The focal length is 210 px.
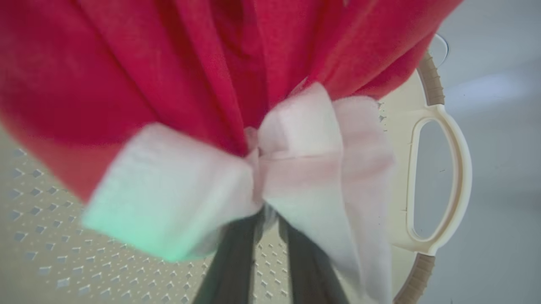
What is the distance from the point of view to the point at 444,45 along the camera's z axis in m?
0.459
